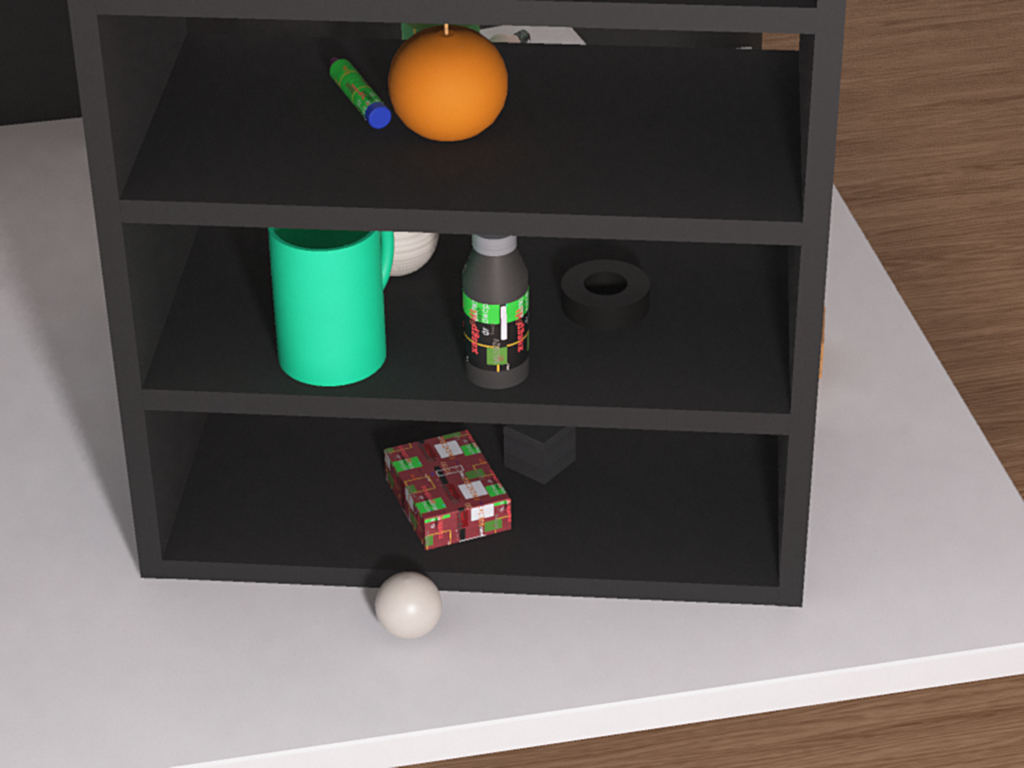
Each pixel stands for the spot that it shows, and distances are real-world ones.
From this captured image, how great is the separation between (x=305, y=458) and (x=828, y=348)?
456mm

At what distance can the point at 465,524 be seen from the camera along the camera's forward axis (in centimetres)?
183.7

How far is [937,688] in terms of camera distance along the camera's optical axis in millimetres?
2677

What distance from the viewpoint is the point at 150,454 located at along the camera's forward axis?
177.9cm

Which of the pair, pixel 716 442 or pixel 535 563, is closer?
pixel 535 563

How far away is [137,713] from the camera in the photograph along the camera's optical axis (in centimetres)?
172.4

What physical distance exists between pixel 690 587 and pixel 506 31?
60.0 centimetres

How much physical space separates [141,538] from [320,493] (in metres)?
0.148

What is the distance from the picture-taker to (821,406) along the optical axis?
2010 millimetres

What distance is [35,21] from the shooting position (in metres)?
2.347

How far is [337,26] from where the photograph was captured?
2412 mm

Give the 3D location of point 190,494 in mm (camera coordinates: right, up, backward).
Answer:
(-244, -84, -1896)

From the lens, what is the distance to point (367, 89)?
5.709 ft

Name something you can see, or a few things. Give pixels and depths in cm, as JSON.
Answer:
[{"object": "marker", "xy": [359, 93], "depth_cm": 173.8}, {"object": "box", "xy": [447, 489], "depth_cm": 184.9}]

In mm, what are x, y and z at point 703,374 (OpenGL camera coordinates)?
(134, 7, -1750)

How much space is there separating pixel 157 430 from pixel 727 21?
533 millimetres
